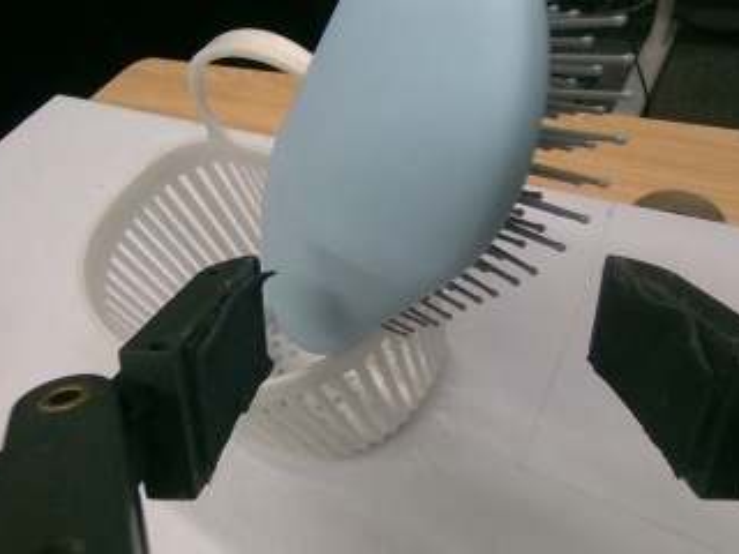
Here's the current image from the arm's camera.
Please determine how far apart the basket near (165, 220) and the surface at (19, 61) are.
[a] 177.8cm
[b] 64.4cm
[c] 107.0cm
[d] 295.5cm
[c]
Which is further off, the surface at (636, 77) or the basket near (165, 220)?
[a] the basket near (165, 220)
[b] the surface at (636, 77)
[b]
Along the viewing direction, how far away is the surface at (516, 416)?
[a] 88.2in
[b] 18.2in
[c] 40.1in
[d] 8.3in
[d]
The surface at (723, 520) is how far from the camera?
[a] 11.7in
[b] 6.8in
[b]
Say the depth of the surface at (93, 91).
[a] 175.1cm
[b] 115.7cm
[b]
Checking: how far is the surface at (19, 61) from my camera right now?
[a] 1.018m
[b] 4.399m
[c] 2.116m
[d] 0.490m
[a]
